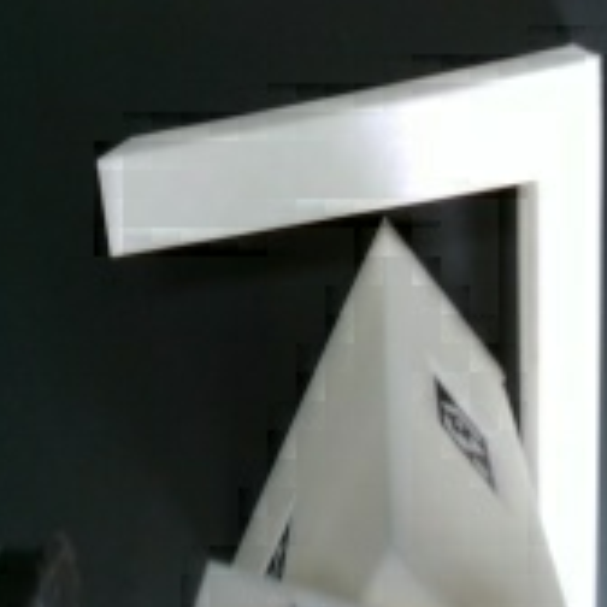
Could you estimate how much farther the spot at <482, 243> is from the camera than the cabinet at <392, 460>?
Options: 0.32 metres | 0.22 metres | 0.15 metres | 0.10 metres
0.10 metres
